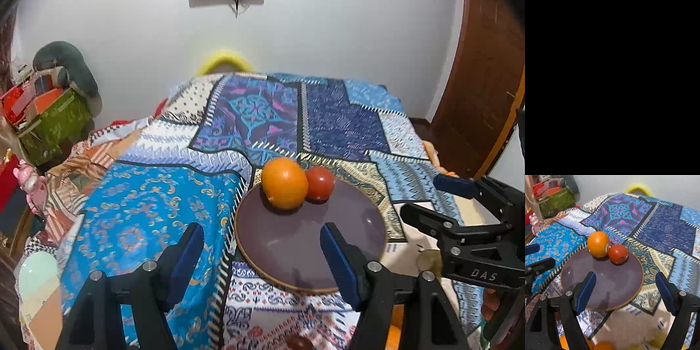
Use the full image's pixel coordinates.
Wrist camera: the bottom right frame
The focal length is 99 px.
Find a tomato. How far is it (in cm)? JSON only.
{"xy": [618, 254], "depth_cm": 23.4}
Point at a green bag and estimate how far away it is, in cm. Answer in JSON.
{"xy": [554, 202], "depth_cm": 95.0}
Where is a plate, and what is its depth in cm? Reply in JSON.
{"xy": [612, 286], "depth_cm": 20.0}
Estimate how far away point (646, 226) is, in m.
0.353
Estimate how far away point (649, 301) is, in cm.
18.1
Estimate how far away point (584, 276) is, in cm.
21.7
